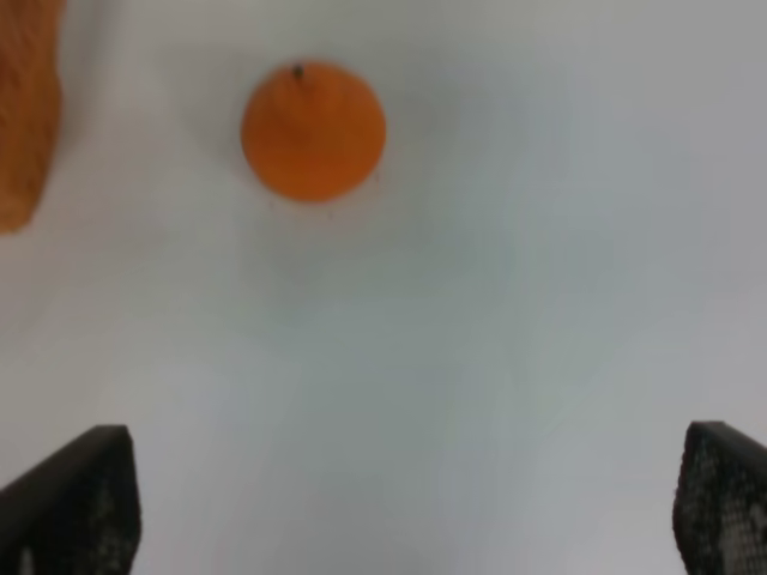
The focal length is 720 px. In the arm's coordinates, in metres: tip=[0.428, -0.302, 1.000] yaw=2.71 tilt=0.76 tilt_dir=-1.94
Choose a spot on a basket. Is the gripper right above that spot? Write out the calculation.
Basket: at (24, 109)
Going straight down, the gripper lands at: (421, 542)
Offset right in the image ≈ -0.208 m
Offset up in the image ≈ 0.220 m
Image right, in the arm's axes = (cos(yaw), sin(yaw)) = (cos(2.71), sin(2.71)) = (-0.908, 0.418)
Image up, in the arm's axes = (-sin(yaw), cos(yaw)) = (-0.418, -0.908)
Move = offset right × image right + offset up × image up = -0.208 × (-0.908, 0.418) + 0.220 × (-0.418, -0.908) = (0.097, -0.287) m
New position = tip + move = (0.428, -0.302) + (0.097, -0.287) = (0.525, -0.589) m
Distance to move = √(0.097² + (-0.287)²) = 0.303 m
Lined up (within 0.02 m)? 0.303 ≥ 0.02, so no
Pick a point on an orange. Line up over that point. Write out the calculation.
Orange: at (314, 129)
Going straight down, the gripper lands at: (421, 542)
Offset right in the image ≈ -0.052 m
Offset up in the image ≈ 0.208 m
Image right, in the arm's axes = (cos(yaw), sin(yaw)) = (cos(2.71), sin(2.71)) = (-0.908, 0.418)
Image up, in the arm's axes = (-sin(yaw), cos(yaw)) = (-0.418, -0.908)
Move = offset right × image right + offset up × image up = -0.052 × (-0.908, 0.418) + 0.208 × (-0.418, -0.908) = (-0.040, -0.211) m
New position = tip + move = (0.428, -0.302) + (-0.040, -0.211) = (0.388, -0.513) m
Distance to move = √((-0.040)² + (-0.211)²) = 0.215 m
Lined up before the move (within 0.02 m)? 0.215 ≥ 0.02, so no
